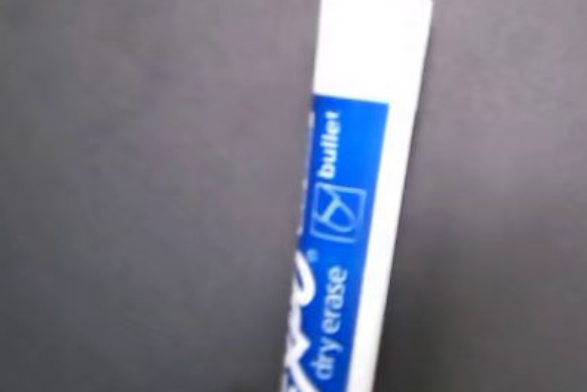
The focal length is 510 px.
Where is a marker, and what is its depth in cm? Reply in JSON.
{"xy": [372, 24], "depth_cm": 7.7}
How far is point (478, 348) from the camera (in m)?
0.101
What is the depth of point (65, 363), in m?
0.120
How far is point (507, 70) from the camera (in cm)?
9.2
